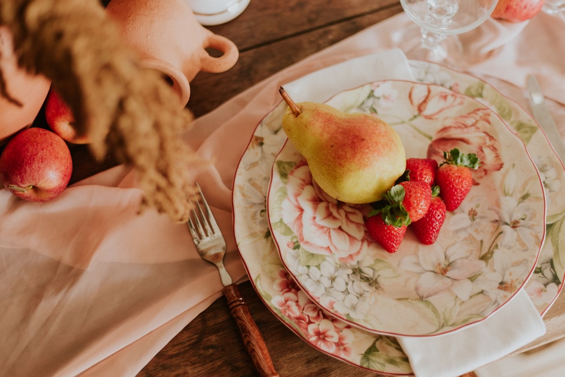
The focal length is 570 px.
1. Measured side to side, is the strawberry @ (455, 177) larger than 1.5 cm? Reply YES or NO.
YES
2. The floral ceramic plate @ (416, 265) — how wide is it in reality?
20.7 cm
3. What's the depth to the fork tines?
46.7 cm
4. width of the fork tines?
2.0 cm
